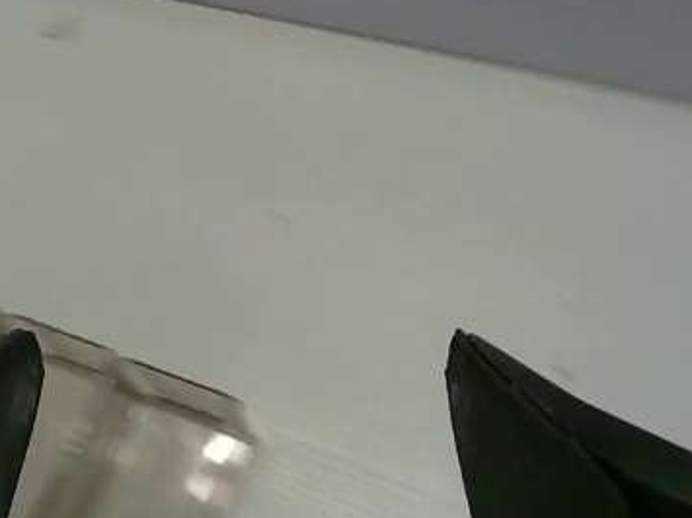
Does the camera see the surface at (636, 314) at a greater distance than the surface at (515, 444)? Yes.
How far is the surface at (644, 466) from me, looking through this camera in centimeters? ~8.6 cm.
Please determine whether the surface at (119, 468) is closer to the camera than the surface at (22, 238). Yes.
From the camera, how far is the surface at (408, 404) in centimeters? ~46.4 cm.
